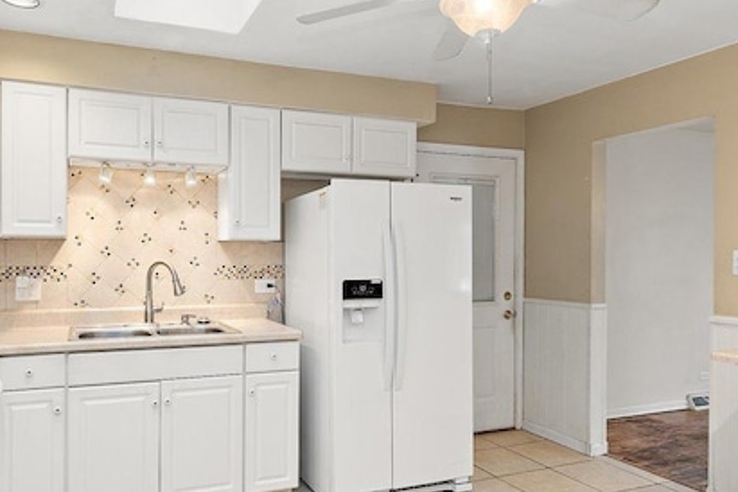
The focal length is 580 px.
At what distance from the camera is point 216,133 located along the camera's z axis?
3.19m

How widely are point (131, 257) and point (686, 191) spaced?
467 centimetres

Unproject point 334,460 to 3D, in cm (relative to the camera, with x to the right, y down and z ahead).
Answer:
(-18, 110, 296)

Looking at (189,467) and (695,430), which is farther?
(695,430)

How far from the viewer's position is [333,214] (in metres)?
2.99

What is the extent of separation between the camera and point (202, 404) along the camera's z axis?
9.12 feet

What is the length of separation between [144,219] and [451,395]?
2.03 meters

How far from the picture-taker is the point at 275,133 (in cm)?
337

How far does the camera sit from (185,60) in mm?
3100

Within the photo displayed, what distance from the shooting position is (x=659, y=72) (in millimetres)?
3696

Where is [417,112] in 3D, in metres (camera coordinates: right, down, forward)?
(0.29, -0.85, 3.78)

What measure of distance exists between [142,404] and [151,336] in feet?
1.30

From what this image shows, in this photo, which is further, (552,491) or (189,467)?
(552,491)

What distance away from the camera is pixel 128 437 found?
2608mm

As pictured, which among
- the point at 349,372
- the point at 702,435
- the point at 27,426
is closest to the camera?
the point at 27,426

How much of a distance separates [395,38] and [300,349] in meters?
1.76

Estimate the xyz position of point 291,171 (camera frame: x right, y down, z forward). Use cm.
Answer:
(-47, -45, 347)

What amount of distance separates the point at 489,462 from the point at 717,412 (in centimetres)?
128

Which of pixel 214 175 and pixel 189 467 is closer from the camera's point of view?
pixel 189 467

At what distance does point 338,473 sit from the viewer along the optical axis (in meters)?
2.96

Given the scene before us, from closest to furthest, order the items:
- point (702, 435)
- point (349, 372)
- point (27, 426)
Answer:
point (27, 426), point (349, 372), point (702, 435)

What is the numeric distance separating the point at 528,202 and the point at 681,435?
2.06m

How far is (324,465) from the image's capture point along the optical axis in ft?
10.0
